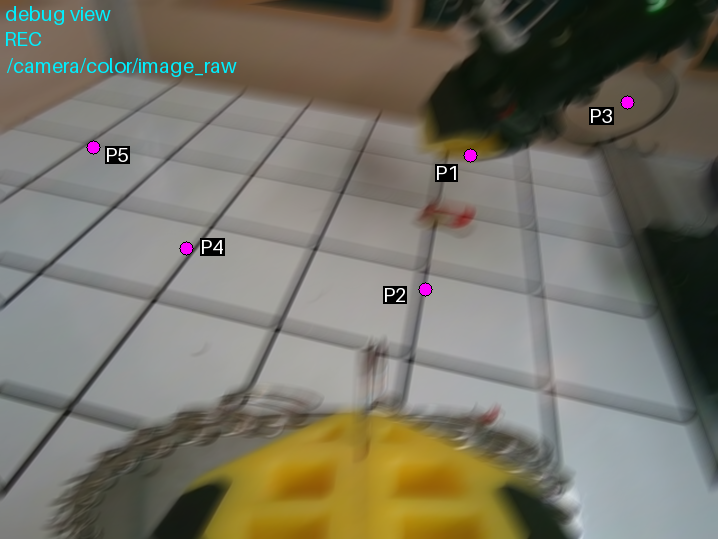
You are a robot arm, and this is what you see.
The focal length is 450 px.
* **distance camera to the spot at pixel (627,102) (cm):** 59
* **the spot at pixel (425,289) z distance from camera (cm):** 37
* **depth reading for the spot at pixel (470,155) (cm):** 41
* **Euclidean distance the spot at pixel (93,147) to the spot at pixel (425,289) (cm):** 41
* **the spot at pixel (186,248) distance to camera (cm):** 39
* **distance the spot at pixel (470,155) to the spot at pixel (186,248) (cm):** 27
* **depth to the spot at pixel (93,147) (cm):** 50
